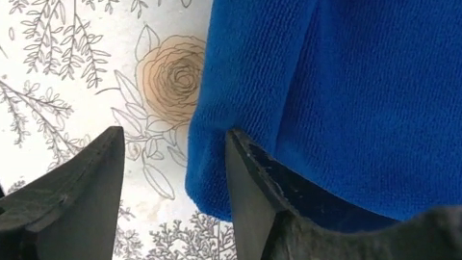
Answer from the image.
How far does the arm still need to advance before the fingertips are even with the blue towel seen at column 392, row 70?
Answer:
Around 0.014 meters.
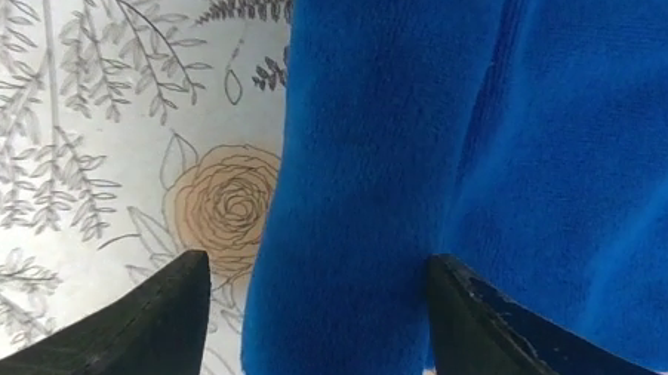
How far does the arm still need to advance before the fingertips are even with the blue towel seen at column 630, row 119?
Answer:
Around 0.049 meters.
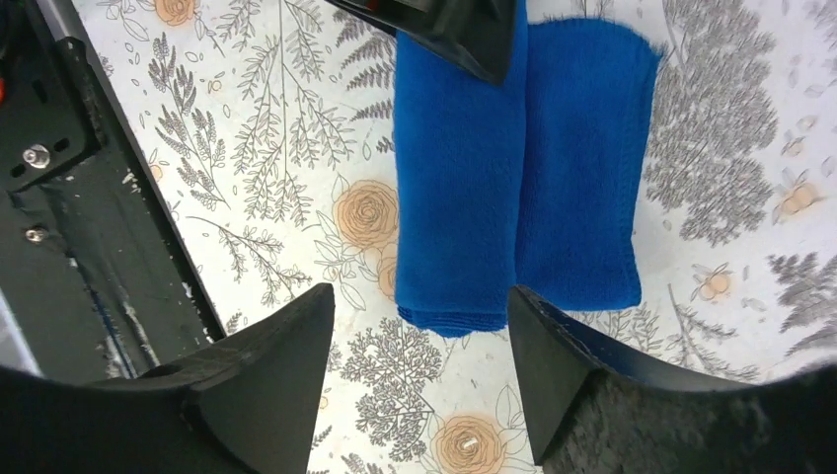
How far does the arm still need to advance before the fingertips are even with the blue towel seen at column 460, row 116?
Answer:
Around 0.088 meters.
